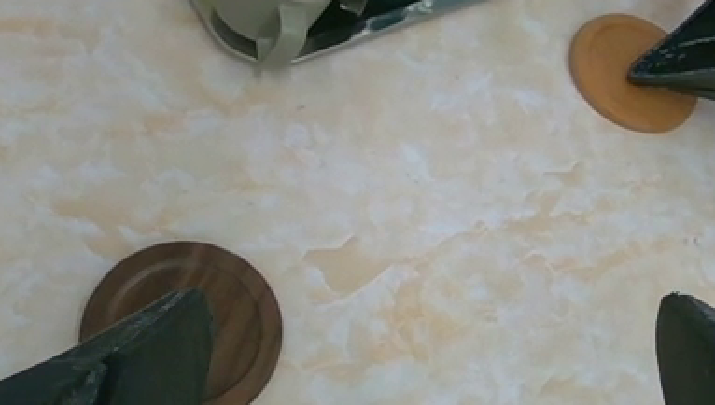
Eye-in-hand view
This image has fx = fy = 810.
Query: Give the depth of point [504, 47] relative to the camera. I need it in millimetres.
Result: approx. 503 mm
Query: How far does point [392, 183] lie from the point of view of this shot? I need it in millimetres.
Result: approx. 442 mm
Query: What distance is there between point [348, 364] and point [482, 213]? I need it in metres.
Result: approx. 0.116 m
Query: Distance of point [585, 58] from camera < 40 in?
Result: yes
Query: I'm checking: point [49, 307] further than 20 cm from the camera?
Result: yes
